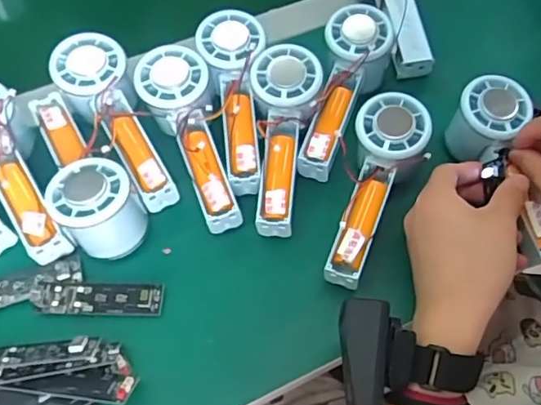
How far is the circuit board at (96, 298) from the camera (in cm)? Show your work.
Endpoints: (29, 296), (163, 301)
Real size ≈ 9.9 cm
Size in pixels = √((163 − 29)² + (301 − 296)²) = 134 px
Focal length ≈ 560 px
Depth = focal length × real size / size in pixels = 560 × 9.9 / 134 = 41.4 cm
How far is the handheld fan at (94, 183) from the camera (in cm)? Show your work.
Endpoints: (28, 104), (142, 243)
Real size ≈ 14.0 cm
Size in pixels = √((142 − 28)² + (243 − 104)²) = 180 px
Depth = focal length × real size / size in pixels = 560 × 14.0 / 180 = 43.6 cm
